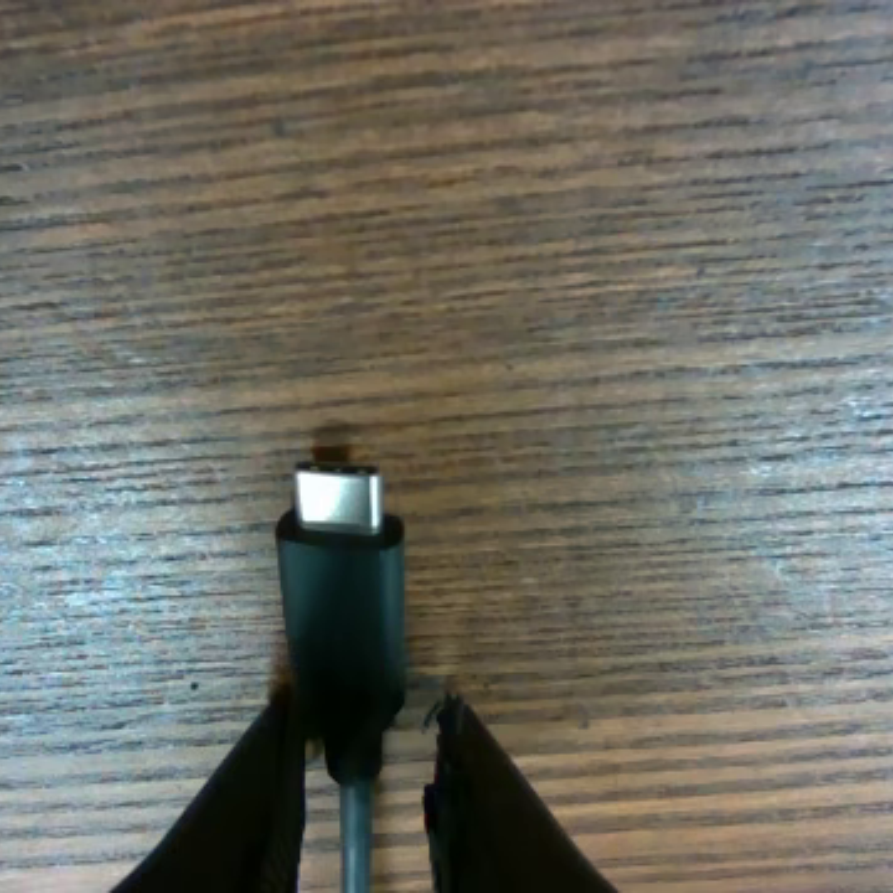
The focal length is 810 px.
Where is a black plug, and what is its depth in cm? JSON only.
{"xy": [338, 534], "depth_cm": 7.9}
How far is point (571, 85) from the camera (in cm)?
6.2
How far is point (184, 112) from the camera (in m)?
0.063
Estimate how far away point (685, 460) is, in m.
0.077
